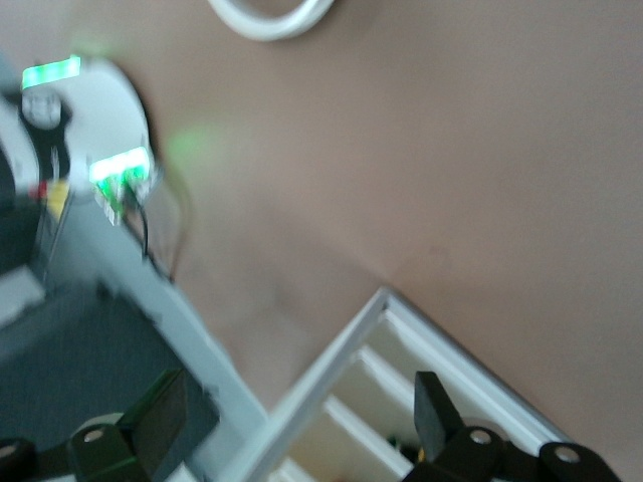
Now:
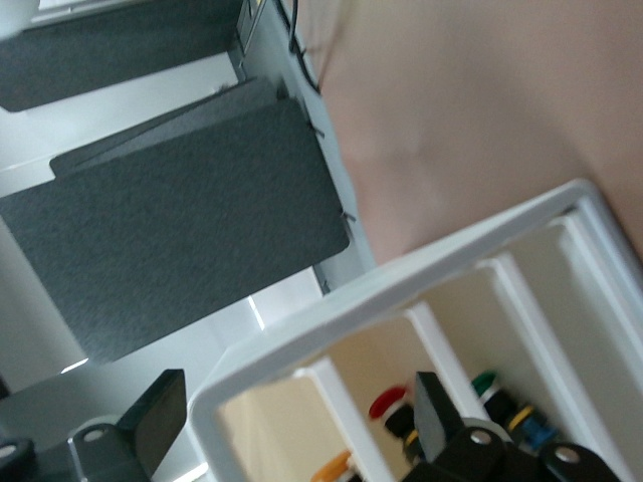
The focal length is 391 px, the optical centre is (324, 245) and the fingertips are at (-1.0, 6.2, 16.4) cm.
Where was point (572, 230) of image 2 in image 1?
[392, 317]
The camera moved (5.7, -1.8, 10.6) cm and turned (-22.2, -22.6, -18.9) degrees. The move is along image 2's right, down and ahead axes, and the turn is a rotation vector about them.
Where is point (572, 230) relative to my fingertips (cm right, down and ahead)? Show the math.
In image 1: (392, 317)
Lens distortion: small, but there's too little parallax to triangulate reliably
Estimated depth ≈ 26.5 cm
Right of the camera ≈ 17.0 cm
Down from the camera ≈ -1.0 cm
Offset = (right, down, depth) - fingertips = (17.0, -1.0, 26.5) - (-1.0, 6.2, 16.4) = (18.0, -7.2, 10.1) cm
Between the fingers? no
